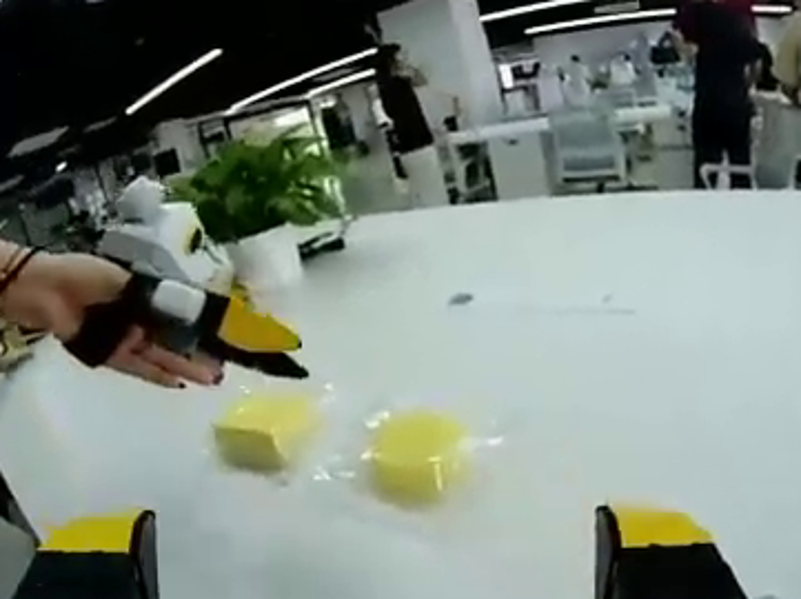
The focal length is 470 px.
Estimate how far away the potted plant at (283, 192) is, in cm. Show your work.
True size ≈ 28.3 cm
Endpoints: (219, 243), (329, 157)
Size in the image = sqrt((329 - 219)^2 + (243 - 157)^2) = 140 px
Depth = focal length * true size / size in the image = 470 * 28.3 / 140 = 95.0 cm
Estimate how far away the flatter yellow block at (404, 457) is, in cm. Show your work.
True size ≈ 7.5 cm
Endpoints: (369, 455), (464, 461)
Size in the image = sqrt((464 - 369)^2 + (461 - 455)^2) = 95 px
Depth = focal length * true size / size in the image = 470 * 7.5 / 95 = 37.1 cm
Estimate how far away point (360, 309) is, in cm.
74.1
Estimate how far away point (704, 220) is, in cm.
70.0
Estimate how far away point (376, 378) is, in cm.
53.9
